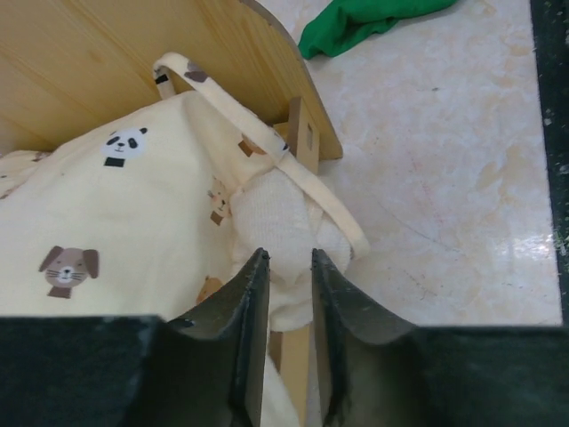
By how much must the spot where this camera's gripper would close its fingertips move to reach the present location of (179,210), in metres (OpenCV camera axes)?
(-0.063, -0.021, 0.046)

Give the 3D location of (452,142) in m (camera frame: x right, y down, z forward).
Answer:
(0.151, -0.066, 0.318)

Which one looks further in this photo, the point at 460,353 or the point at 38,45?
the point at 38,45

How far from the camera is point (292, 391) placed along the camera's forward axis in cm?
21.4

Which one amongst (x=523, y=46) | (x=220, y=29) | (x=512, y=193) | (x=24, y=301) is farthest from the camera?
(x=523, y=46)

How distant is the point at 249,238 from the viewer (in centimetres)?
22.3

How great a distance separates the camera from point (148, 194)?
19.6 cm

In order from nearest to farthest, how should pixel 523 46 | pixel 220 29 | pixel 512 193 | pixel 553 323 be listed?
pixel 220 29
pixel 553 323
pixel 512 193
pixel 523 46

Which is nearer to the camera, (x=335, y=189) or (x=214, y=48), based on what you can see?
(x=214, y=48)

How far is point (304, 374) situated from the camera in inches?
9.33

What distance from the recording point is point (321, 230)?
0.221 m

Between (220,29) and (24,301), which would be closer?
(24,301)

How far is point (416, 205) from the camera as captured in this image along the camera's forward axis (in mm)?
310

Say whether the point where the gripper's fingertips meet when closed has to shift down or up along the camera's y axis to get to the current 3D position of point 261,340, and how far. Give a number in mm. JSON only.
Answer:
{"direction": "down", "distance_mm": 26}

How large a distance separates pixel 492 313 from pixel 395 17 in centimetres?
32.2

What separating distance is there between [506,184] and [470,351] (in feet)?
1.007

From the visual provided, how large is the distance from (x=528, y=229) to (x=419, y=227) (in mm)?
82

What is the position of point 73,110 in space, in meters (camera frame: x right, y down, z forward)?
(-0.197, -0.094, 0.314)

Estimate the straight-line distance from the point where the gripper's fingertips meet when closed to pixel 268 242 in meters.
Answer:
0.067

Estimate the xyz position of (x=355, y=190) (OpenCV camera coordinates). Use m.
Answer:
(0.064, -0.022, 0.337)

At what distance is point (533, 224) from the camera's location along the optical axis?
27.0 cm

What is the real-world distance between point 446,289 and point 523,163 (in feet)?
0.414

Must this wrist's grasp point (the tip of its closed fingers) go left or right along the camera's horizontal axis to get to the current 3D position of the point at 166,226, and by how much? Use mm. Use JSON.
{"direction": "left", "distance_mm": 69}

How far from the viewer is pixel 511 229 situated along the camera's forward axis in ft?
0.902

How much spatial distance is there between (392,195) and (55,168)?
0.866ft

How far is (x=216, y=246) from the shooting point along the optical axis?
21.1 centimetres

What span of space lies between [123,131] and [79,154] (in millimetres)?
31
